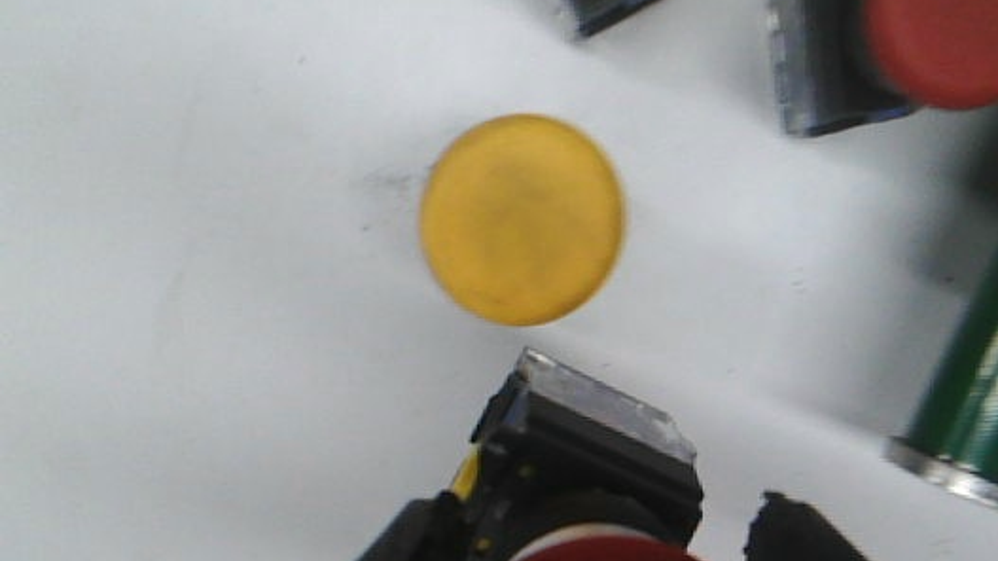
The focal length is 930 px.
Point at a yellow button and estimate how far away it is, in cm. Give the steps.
Location: (523, 196)
Opposite edges: (489, 319), (556, 119)
Apparent size = sqrt((556 - 489)**2 + (319 - 119)**2) = 211 px
Physical size ~ 3.8 cm
Depth = focal length * physical size / apparent size = 930 * 3.8 / 211 = 16.7 cm
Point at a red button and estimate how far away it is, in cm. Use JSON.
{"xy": [966, 16], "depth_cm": 16.9}
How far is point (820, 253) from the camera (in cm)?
25.2
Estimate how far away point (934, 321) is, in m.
0.259
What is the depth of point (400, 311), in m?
0.243
